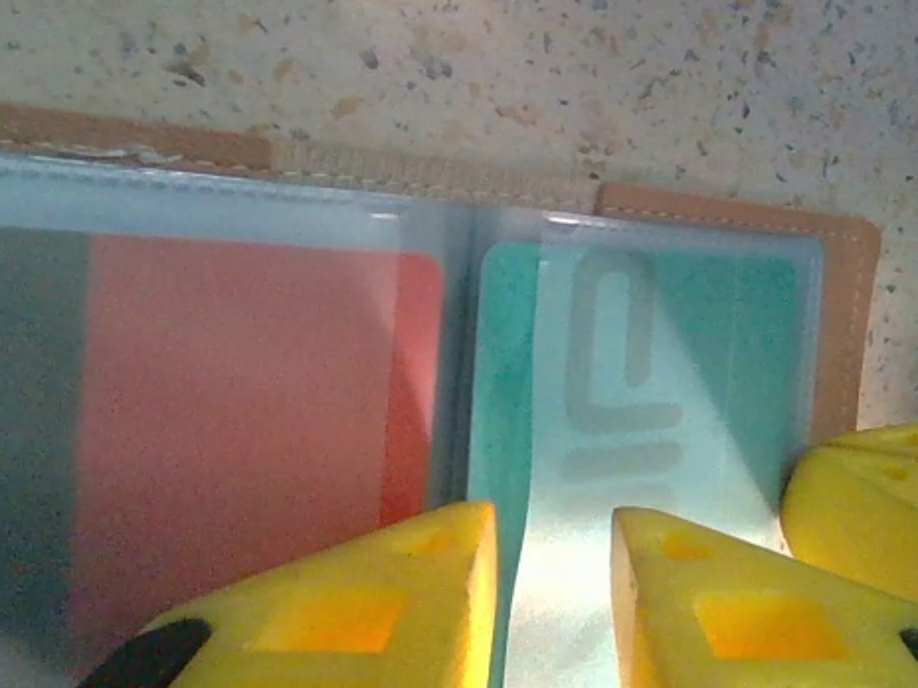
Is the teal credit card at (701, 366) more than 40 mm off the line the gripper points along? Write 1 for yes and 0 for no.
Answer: 0
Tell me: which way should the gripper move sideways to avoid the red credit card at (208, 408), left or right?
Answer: Right.
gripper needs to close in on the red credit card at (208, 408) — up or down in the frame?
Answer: Up.
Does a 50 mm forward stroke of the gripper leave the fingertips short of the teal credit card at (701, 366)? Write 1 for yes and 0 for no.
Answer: 0
